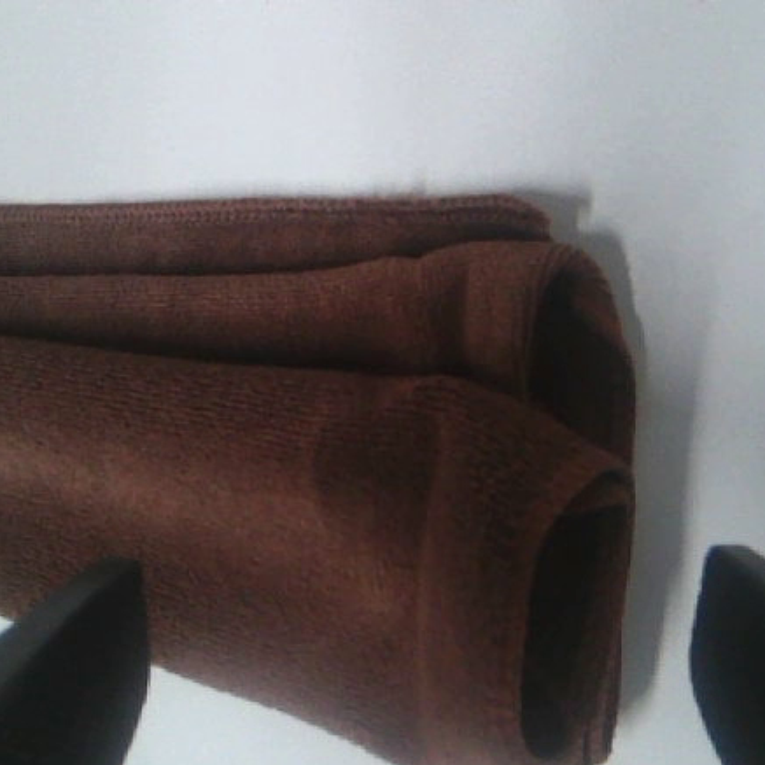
lateral gap from the fingertips to the towel located at <34, 428>: left: 2.8 in
remaining stroke from the jaw tips to the towel located at <34, 428>: 2.2 in
